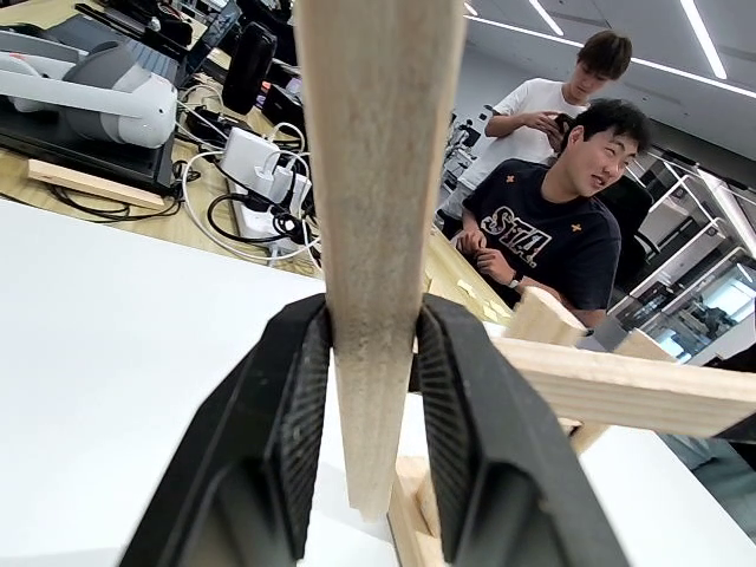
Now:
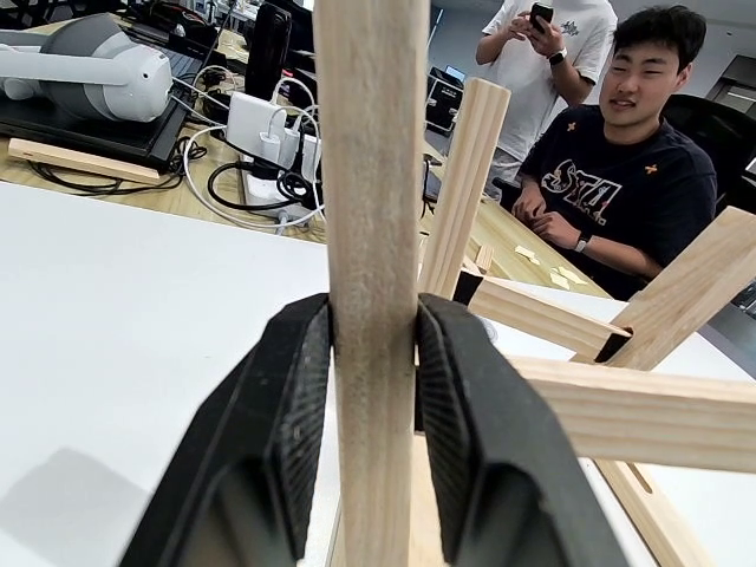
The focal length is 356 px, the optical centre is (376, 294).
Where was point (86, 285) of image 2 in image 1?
[126, 316]
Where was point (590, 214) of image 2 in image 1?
[522, 257]
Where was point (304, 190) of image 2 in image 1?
[293, 225]
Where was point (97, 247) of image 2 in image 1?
[126, 278]
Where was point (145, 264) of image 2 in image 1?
[169, 295]
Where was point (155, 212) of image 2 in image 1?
[162, 241]
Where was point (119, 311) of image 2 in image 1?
[158, 341]
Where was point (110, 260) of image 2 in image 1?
[139, 291]
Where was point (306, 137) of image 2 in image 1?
[297, 177]
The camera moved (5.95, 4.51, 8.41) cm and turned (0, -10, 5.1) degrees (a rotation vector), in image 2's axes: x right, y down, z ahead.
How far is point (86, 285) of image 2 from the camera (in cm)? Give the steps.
Match in image 1: (126, 316)
Lens distortion: small
Corrected for the turn = (126, 316) rotated by (0, 10, -5.1) degrees = (212, 331)
Parallax in x = 212 - 86 = 126 px
Pixels from centre = 212 - 376 = -164 px
Depth = (focal length · move right - pixels from centre · move ahead) / parallax = (356 · 5.95 - (-164) · 8.41) / 126 = (2118.2 - (-1379.24)) / 126 = 3497.44 / 126 = 27.8 cm
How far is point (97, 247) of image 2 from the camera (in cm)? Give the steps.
Match in image 1: (126, 278)
Lens distortion: small
Corrected for the turn = (126, 278) rotated by (0, 10, -5.1) degrees = (209, 297)
Parallax in x = 209 - 97 = 112 px
Pixels from centre = 209 - 376 = -167 px
Depth = (focal length · move right - pixels from centre · move ahead) / parallax = (356 · 5.95 - (-167) · 8.41) / 112 = (2118.2 - (-1404.47)) / 112 = 3522.67 / 112 = 31.5 cm
